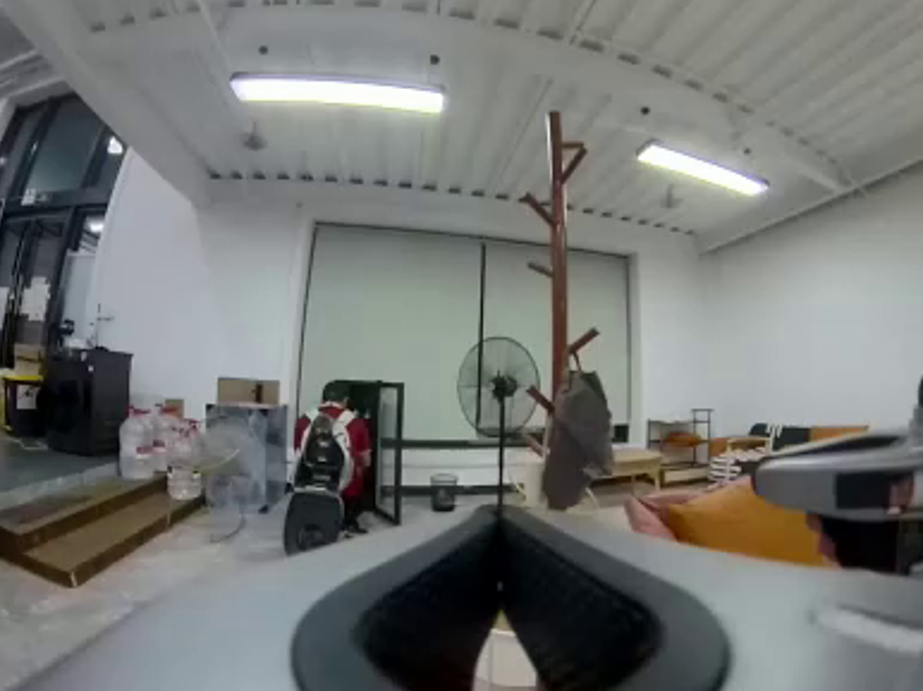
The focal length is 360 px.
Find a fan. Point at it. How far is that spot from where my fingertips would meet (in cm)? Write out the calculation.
Where the fingertips would meet: pixel (509, 500), depth: about 11.0 cm
Fan: pixel (496, 374), depth: about 277.2 cm
Ahead = object depth - fingertip depth = 277.2 - 11.0 = 266.2 cm
Right of the fingertips: about 7.7 cm
Down from the fingertips: about 24.7 cm
Straight-line distance = sqrt(ahead^2 + right^2 + down^2) = sqrt(266.2^2 + 7.7^2 + 24.7^2) = 267.5 cm
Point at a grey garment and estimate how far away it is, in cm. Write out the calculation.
Pixel: (582, 455)
Edge pixels: (551, 439), (610, 439)
Size in the image = 610 - 551 = 59 px
Actual size: about 10.5 cm
Depth = focal length * actual size / size in the image = 360 * 10.5 / 59 = 64.1 cm
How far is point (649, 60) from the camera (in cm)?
163.0
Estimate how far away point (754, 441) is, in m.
2.657
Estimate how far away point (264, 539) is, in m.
1.826
